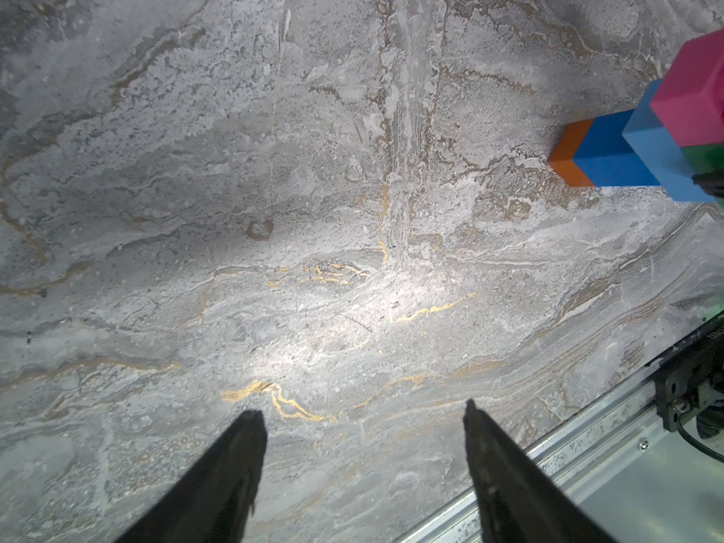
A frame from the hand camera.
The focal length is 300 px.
Input: Which object has the greater depth, pixel (x=456, y=141) or pixel (x=53, y=169)? Answer in JSON.
Output: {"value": "pixel (x=456, y=141)"}
Input: Looking at this photo, what's the depth of the light blue block seen at (x=644, y=141), in millimeters? Answer in JSON.
Output: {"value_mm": 150}
Input: Straight-line distance, pixel (x=53, y=169) to the light blue block seen at (x=644, y=141), in millimeters? Answer in JSON.
Output: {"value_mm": 286}
